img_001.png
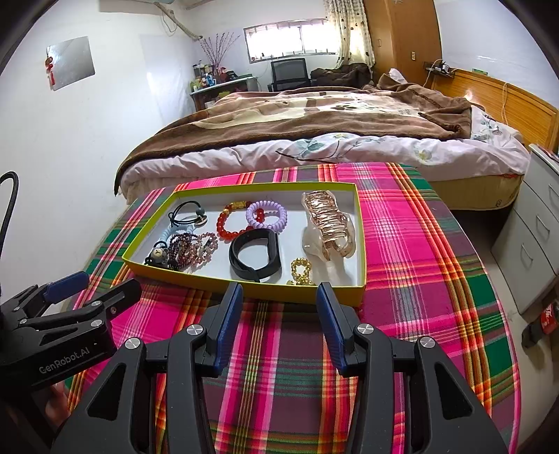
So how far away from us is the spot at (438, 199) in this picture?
about 25.5 centimeters

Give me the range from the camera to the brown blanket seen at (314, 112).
about 87.3 centimeters

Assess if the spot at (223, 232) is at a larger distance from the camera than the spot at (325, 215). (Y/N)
Y

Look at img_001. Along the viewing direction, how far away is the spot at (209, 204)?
about 31.7 centimeters

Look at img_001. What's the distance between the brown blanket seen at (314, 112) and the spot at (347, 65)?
about 181.3 centimeters

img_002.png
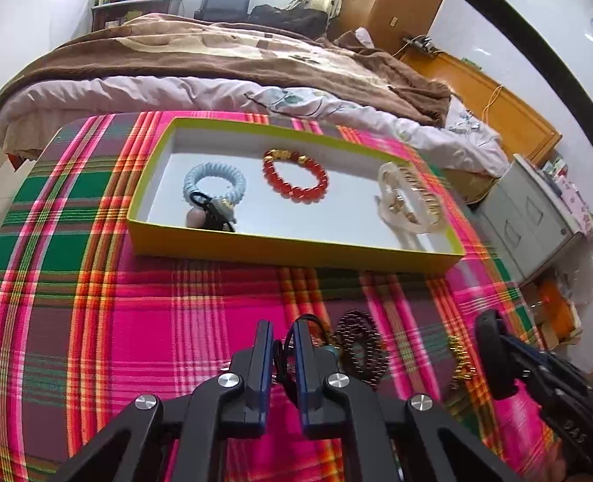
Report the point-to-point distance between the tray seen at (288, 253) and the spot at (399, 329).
about 10.3 centimeters

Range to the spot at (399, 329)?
about 18.8 centimeters

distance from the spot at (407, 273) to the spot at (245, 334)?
about 15.4 centimeters

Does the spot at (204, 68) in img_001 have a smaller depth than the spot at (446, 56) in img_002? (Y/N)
N

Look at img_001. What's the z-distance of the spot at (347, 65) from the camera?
about 183.0 centimeters

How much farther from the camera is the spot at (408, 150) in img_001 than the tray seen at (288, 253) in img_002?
35.1 centimeters

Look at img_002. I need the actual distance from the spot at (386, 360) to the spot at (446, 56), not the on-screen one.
about 214.0 centimeters

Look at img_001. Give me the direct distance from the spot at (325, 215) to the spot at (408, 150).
about 54.5 centimeters

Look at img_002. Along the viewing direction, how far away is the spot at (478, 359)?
about 19.0 centimeters

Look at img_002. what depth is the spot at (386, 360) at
about 16.2 centimeters

